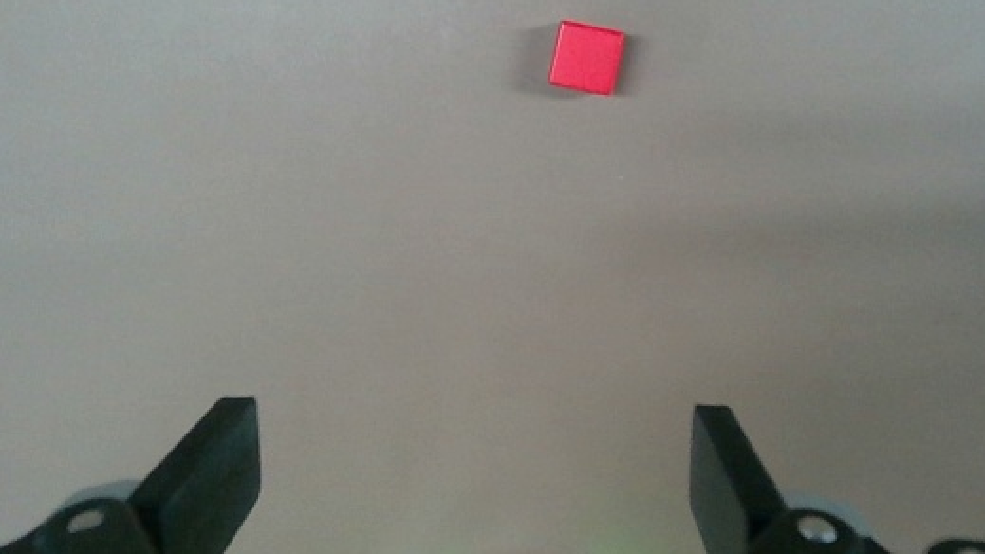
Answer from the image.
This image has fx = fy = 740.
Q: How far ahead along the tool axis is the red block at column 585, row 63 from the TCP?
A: 42.0cm
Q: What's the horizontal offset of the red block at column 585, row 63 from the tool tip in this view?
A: 5.9cm right
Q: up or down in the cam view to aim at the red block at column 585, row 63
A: up
